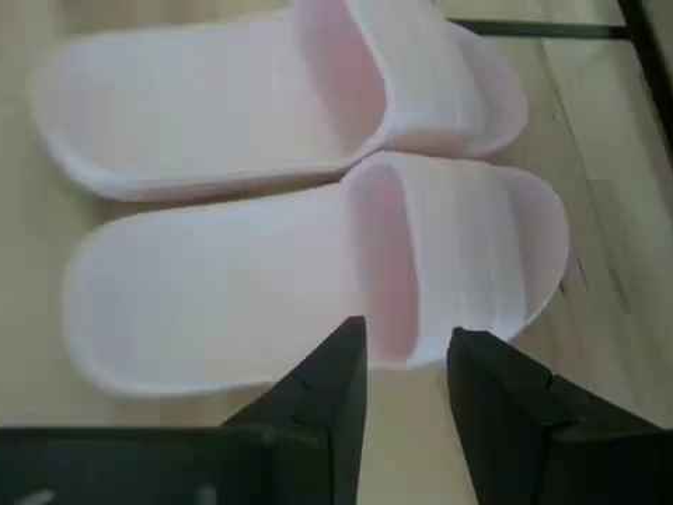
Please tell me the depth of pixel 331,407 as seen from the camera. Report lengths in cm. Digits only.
6.3

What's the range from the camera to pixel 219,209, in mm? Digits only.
199

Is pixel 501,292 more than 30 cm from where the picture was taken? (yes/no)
No

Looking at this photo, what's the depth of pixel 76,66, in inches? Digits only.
7.7

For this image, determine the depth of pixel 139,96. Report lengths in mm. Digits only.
203

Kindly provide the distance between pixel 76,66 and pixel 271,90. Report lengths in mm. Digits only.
83

